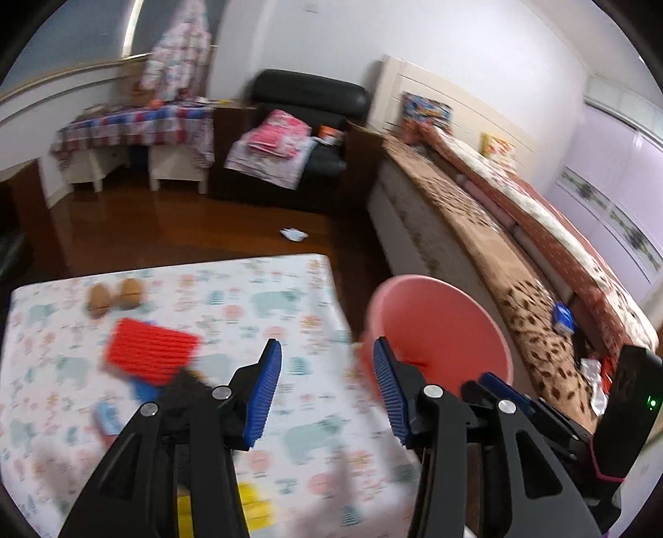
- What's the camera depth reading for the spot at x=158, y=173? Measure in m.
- Approx. 1.228 m
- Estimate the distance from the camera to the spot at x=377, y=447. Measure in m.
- Approx. 0.210 m
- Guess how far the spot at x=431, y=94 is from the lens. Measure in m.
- Approx. 1.407 m
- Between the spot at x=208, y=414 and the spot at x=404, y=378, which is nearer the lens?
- The spot at x=208, y=414
